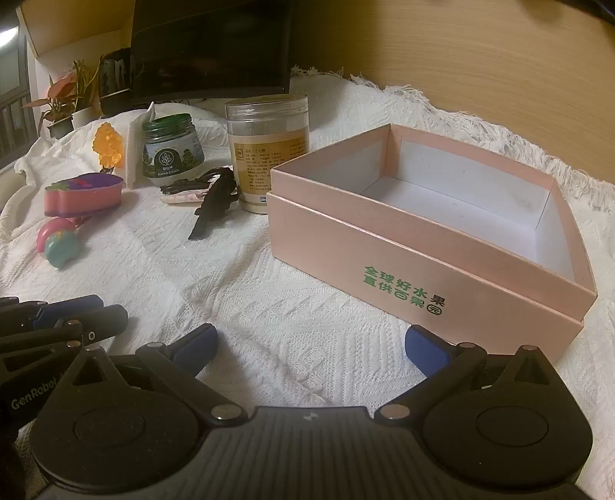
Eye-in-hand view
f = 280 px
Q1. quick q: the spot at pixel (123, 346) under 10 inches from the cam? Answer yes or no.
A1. yes

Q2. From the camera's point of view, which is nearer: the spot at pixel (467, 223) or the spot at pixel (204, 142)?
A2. the spot at pixel (467, 223)

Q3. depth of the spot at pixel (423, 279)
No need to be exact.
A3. 6 inches

